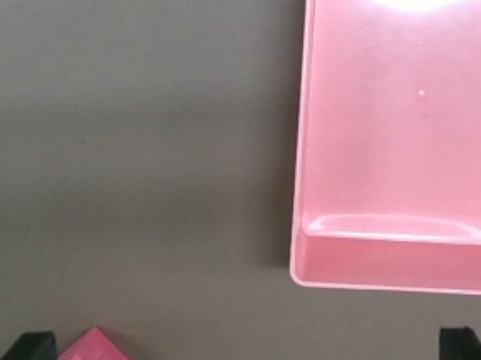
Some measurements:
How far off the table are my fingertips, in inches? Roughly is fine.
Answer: 19
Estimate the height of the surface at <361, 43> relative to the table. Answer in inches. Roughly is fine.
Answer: 0
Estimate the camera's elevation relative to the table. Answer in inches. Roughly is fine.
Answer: 25
